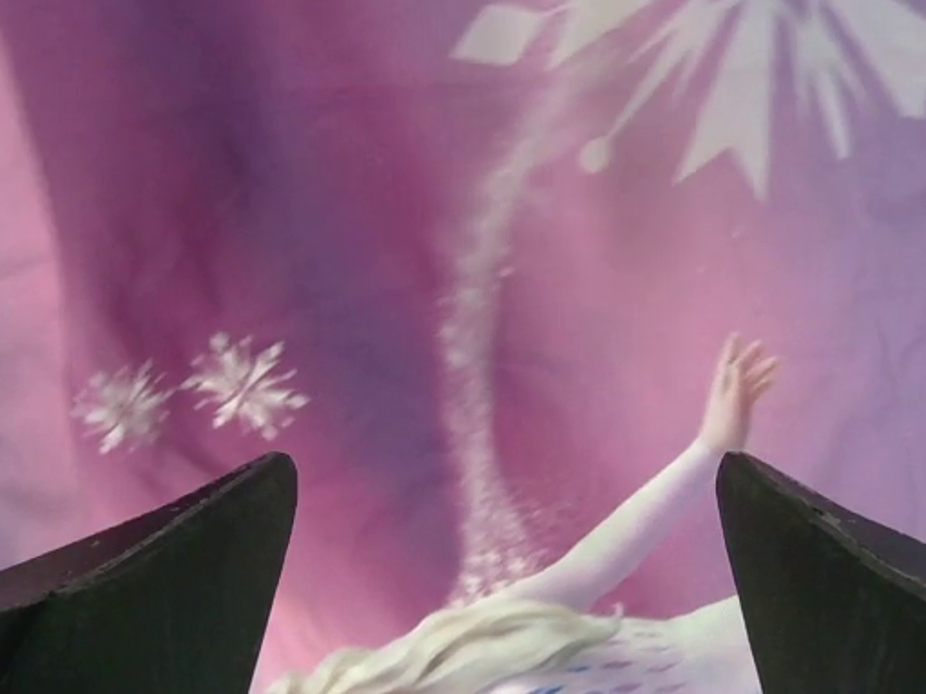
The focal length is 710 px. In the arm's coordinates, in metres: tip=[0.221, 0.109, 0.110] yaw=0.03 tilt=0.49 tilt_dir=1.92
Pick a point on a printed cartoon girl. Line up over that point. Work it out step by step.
Printed cartoon girl: at (519, 660)
Where the gripper would land: (556, 311)
Offset right in the image ≈ -0.012 m
Offset up in the image ≈ -0.166 m
Image right, in the arm's axes = (cos(yaw), sin(yaw)) = (cos(0.03), sin(0.03)) = (1.000, 0.030)
Image up, in the arm's axes = (-sin(yaw), cos(yaw)) = (-0.030, 1.000)
Move = offset right × image right + offset up × image up = -0.012 × (1.000, 0.030) + (-0.166) × (-0.030, 1.000) = (-0.007, -0.166) m
New position = tip + move = (0.221, 0.109) + (-0.007, -0.166) = (0.214, -0.057) m
Distance to move = √((-0.007)² + (-0.166)²) = 0.166 m
Lined up before the move (within 0.02 m)? 0.166 ≥ 0.02, so no
